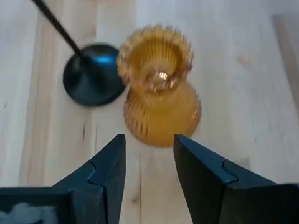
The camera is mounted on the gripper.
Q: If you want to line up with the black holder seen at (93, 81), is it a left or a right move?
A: left
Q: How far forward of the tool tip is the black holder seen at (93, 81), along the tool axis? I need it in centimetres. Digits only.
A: 9.2
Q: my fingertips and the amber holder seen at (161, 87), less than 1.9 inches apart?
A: yes
